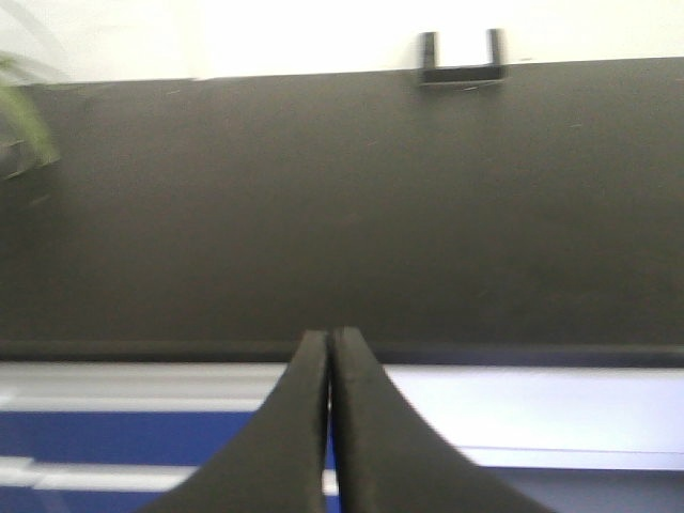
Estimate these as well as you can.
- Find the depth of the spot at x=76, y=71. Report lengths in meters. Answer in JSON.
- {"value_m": 1.049}
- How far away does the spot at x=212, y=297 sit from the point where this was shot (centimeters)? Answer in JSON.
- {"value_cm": 48.0}
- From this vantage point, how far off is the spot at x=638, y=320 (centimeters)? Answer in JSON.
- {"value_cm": 42.4}
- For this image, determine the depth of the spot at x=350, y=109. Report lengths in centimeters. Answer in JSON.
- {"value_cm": 85.7}
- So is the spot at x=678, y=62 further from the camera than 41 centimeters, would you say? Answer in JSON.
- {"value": true}
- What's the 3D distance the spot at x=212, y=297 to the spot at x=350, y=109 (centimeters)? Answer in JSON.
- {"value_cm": 47.9}
